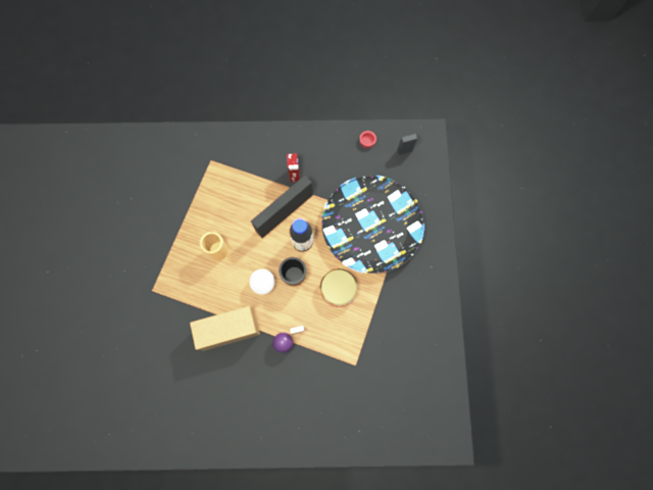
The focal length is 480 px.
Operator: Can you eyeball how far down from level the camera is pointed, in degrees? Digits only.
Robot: 76
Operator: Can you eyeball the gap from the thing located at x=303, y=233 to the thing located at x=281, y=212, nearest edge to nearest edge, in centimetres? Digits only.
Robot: 4.5
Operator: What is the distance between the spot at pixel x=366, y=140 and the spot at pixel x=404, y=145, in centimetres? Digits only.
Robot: 10.5
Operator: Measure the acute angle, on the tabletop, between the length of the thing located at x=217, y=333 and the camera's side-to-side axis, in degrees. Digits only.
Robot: 16
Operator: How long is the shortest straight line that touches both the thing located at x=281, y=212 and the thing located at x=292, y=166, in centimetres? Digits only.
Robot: 2.6
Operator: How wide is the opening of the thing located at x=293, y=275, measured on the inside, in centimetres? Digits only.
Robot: 5.1
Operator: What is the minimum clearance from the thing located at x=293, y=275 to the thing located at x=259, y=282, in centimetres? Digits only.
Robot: 1.6
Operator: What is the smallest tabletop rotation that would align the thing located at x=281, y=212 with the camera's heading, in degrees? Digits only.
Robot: 48
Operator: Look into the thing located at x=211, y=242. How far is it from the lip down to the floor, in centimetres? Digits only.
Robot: 7.4
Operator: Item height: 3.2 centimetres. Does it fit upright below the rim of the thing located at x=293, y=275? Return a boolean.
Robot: true
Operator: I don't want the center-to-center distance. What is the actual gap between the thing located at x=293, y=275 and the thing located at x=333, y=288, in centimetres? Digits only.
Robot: 3.6
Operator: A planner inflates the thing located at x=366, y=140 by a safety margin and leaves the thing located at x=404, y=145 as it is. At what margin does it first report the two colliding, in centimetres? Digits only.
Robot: 5.8
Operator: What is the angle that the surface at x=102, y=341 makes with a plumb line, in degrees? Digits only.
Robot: 90
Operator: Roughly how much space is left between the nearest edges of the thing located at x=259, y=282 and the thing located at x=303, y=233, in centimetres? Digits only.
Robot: 8.2
